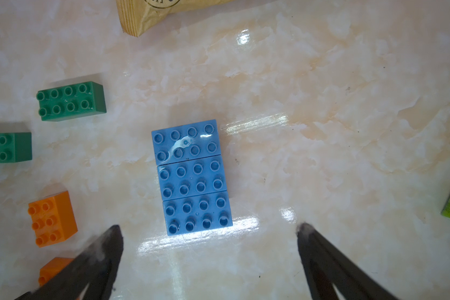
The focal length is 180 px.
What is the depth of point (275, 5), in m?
0.208
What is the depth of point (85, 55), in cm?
22.0
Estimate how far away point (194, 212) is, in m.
0.173
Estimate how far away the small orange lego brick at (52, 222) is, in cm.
18.4
